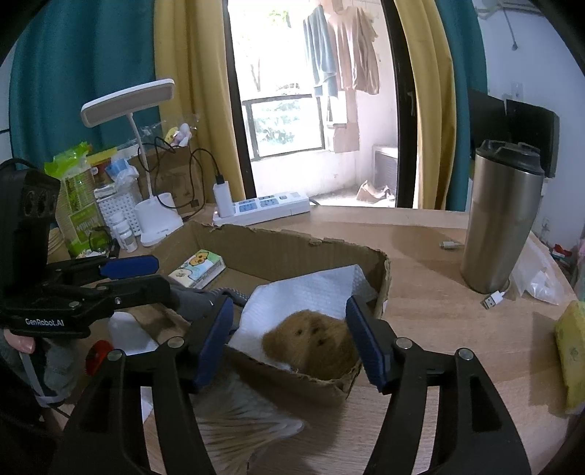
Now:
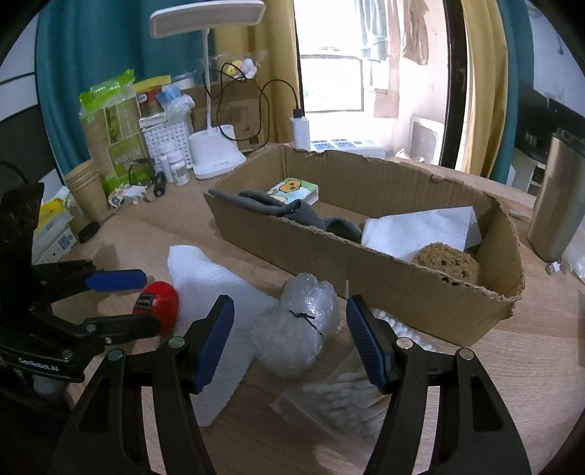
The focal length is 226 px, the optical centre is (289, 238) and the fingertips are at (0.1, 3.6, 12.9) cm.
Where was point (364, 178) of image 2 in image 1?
[255, 247]
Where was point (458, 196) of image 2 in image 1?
[341, 255]
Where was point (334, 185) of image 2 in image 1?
[236, 253]
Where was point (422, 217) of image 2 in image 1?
[304, 281]
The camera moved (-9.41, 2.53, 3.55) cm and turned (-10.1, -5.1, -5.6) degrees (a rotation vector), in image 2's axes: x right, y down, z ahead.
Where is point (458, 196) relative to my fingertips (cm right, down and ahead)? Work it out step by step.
Same point in image 1: (341, 255)
Lens distortion: too large to triangulate
Depth by eye ≈ 16.8 cm
Right of the camera ≈ 16.1 cm
Down from the camera ≈ -4.0 cm
Offset = (right, down, depth) - fingertips = (16.1, -4.0, 16.8) - (0.1, 3.6, 12.9) = (16.0, -7.6, 3.9) cm
Between the fingers? no
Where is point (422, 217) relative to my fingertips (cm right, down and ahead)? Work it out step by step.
Same point in image 1: (304, 281)
Lens distortion: too large to triangulate
Depth by eye ≈ 18.8 cm
Right of the camera ≈ 12.7 cm
Down from the camera ≈ -2.0 cm
Offset = (right, down, depth) - fingertips = (12.7, -2.0, 18.8) - (0.1, 3.6, 12.9) = (12.6, -5.6, 5.9) cm
Between the fingers? no
